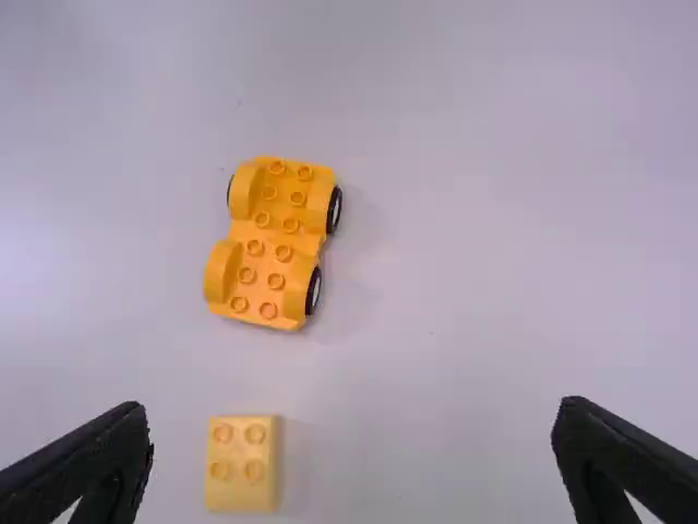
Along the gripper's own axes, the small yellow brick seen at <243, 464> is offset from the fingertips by 52mm left, 101mm down and 71mm forward.
